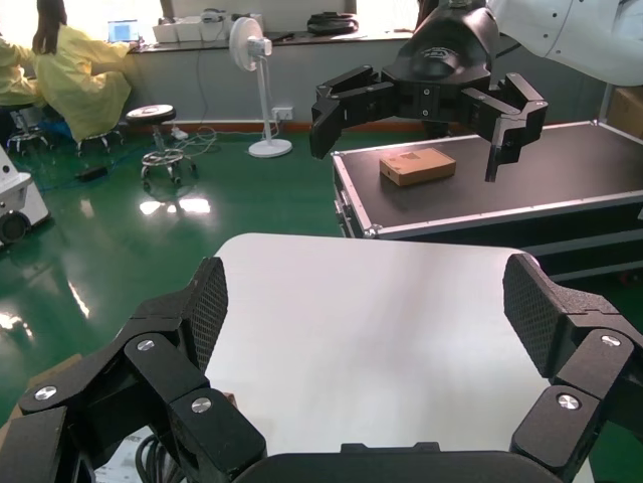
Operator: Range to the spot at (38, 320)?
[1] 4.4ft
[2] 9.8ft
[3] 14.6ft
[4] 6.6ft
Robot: [4] 6.6ft
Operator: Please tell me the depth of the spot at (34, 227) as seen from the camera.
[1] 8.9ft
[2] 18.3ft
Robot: [1] 8.9ft
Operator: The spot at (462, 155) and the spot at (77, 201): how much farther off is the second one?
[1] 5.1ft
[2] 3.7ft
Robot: [2] 3.7ft
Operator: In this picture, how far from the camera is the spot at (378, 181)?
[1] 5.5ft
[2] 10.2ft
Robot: [1] 5.5ft
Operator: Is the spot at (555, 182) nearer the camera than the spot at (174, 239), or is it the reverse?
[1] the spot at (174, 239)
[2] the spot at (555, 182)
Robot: [2] the spot at (555, 182)
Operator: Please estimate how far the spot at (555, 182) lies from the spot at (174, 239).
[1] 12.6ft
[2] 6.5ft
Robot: [2] 6.5ft
